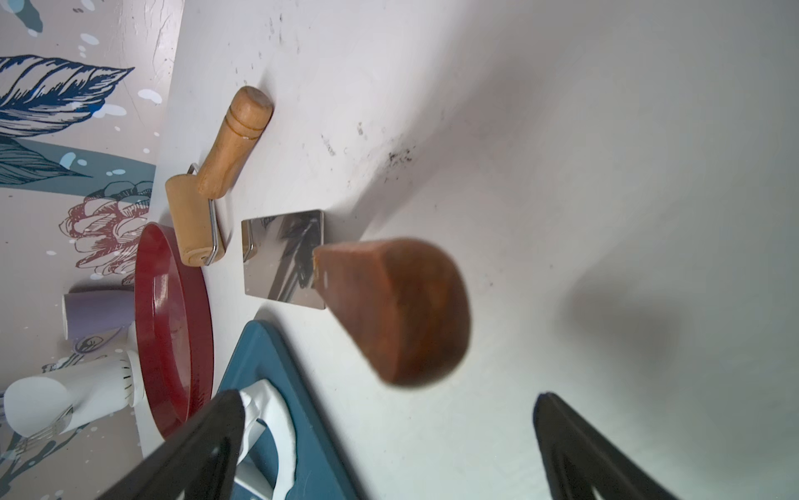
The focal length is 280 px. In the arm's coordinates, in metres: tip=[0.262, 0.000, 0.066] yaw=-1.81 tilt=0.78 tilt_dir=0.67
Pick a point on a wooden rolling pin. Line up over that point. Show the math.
Wooden rolling pin: pixel (187, 223)
Where the gripper would land: (473, 354)
Offset right in the image ≈ -0.308 m
Offset up in the image ≈ 0.071 m
Image right, in the arm's axes = (cos(yaw), sin(yaw)) = (cos(-1.81), sin(-1.81)) = (-0.237, -0.972)
Image up, in the arm's axes = (-sin(yaw), cos(yaw)) = (0.972, -0.237)
Move = offset right · image right + offset up · image up = -0.308 · (-0.237, -0.972) + 0.071 · (0.972, -0.237) = (0.142, 0.283) m
New position = tip + move = (0.262, 0.000) + (0.142, 0.283) = (0.404, 0.283) m
Length of the move = √(0.142² + 0.283²) = 0.317 m
Lined up already (within 0.02 m)? 0.317 ≥ 0.02, so no
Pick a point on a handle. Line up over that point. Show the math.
Handle: pixel (248, 115)
Where the gripper would land: (473, 354)
Offset right in the image ≈ -0.184 m
Offset up in the image ≈ 0.149 m
Image right, in the arm's axes = (cos(yaw), sin(yaw)) = (cos(-1.81), sin(-1.81)) = (-0.237, -0.972)
Image up, in the arm's axes = (-sin(yaw), cos(yaw)) = (0.972, -0.237)
Move = offset right · image right + offset up · image up = -0.184 · (-0.237, -0.972) + 0.149 · (0.972, -0.237) = (0.188, 0.144) m
New position = tip + move = (0.262, 0.000) + (0.188, 0.144) = (0.450, 0.144) m
Length of the move = √(0.188² + 0.144²) = 0.237 m
Lined up already (within 0.02 m)? 0.237 ≥ 0.02, so no
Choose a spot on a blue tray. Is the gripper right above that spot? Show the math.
Blue tray: pixel (262, 358)
Where the gripper would land: (473, 354)
Offset right in the image ≈ -0.210 m
Offset up in the image ≈ -0.051 m
Image right, in the arm's axes = (cos(yaw), sin(yaw)) = (cos(-1.81), sin(-1.81)) = (-0.237, -0.972)
Image up, in the arm's axes = (-sin(yaw), cos(yaw)) = (0.972, -0.237)
Move = offset right · image right + offset up · image up = -0.210 · (-0.237, -0.972) + (-0.051) · (0.972, -0.237) = (0.000, 0.216) m
New position = tip + move = (0.262, 0.000) + (0.000, 0.216) = (0.262, 0.216) m
Length of the move = √(0.000² + 0.216²) = 0.216 m
Lined up (within 0.02 m)? 0.216 ≥ 0.02, so no
